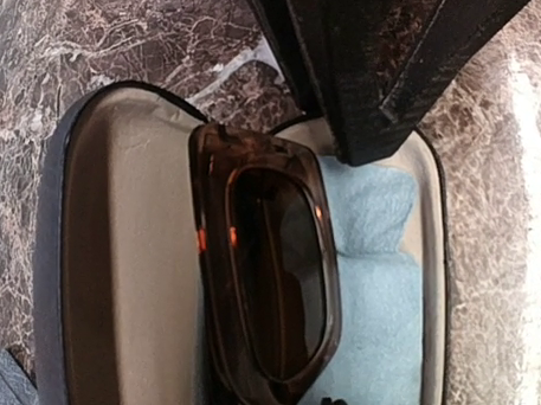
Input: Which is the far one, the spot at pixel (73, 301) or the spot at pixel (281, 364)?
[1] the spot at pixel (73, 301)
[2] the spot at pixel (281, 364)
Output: [2]
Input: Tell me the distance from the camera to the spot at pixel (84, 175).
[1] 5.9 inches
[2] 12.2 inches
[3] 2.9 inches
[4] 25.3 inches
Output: [3]
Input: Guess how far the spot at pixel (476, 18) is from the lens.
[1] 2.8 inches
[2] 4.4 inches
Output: [1]
